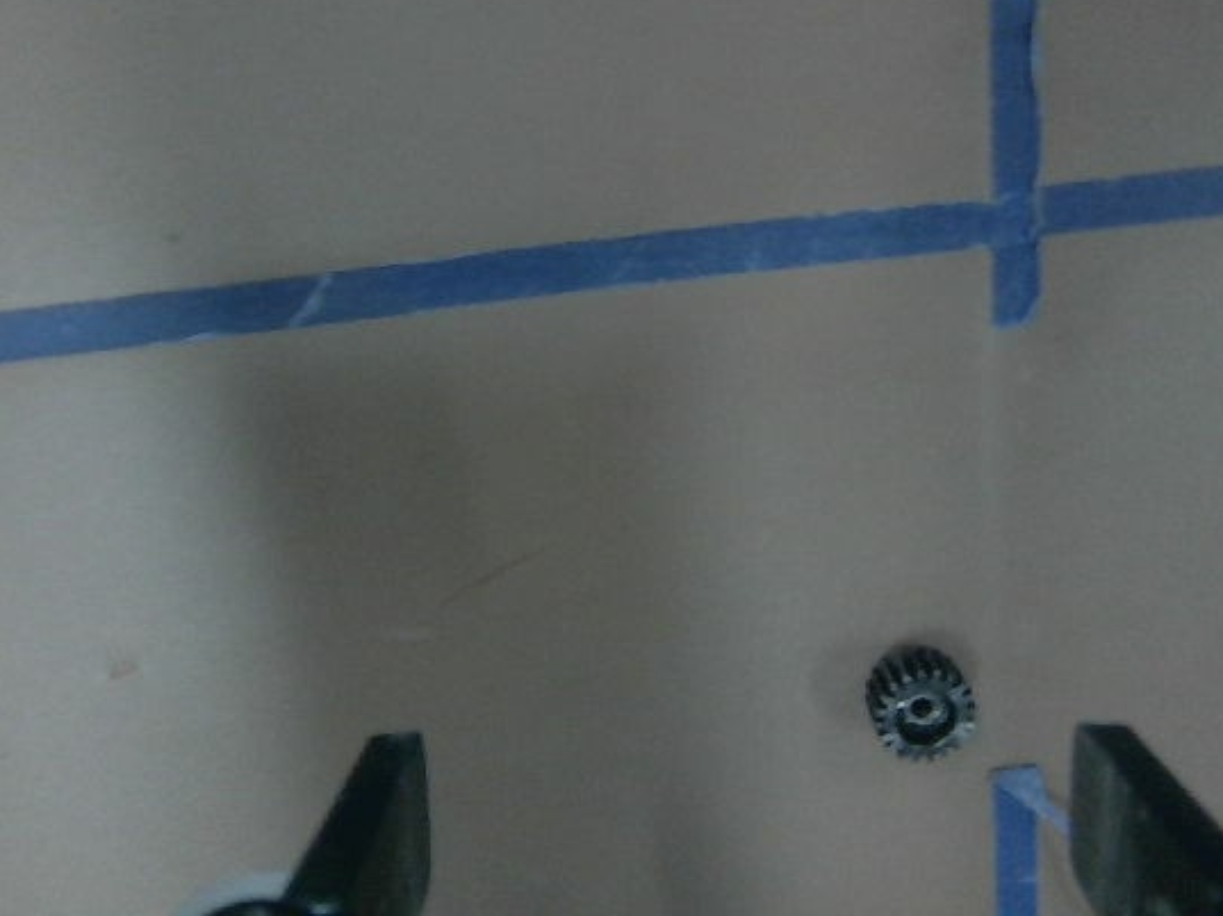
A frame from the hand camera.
**Question:** Planning a pinch grasp on the small black bearing gear @ [918, 698]: how wide is it, in centimetres?
**Answer:** 2.2

**Question:** Give me the range from the camera to the small black bearing gear @ [918, 698]. Answer in centimetres.
**Answer:** 22.8

